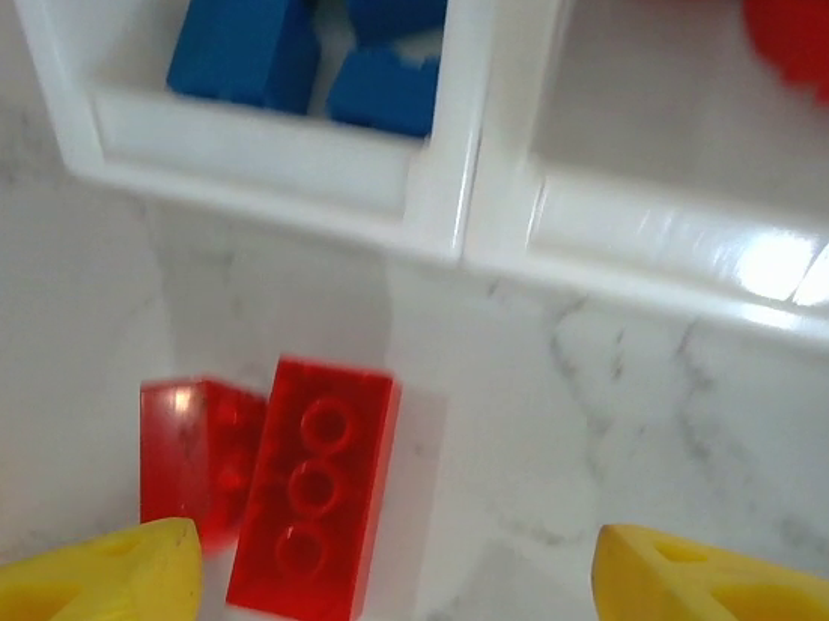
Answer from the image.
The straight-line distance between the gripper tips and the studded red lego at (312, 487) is 6.3 cm.
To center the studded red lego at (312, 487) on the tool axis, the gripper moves 2.2 cm to the left and 2.9 cm down.
